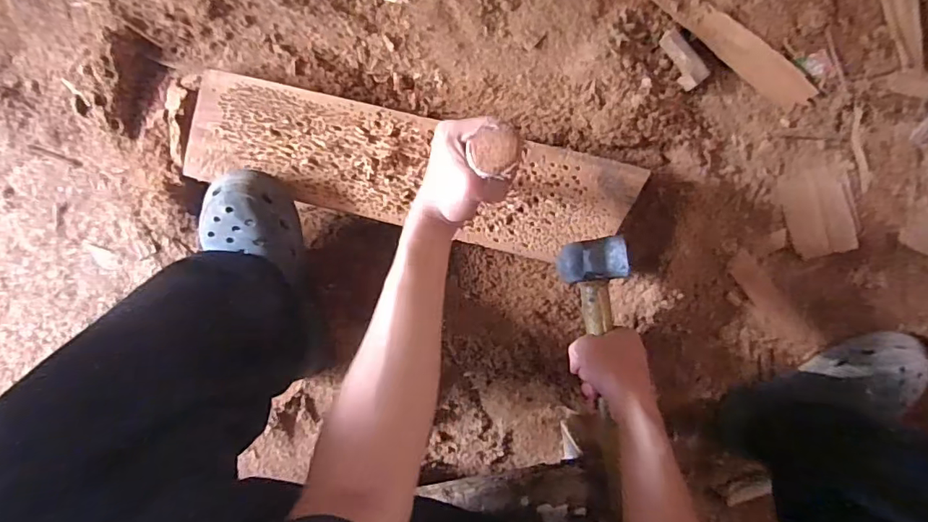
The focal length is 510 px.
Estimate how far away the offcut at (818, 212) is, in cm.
64.2
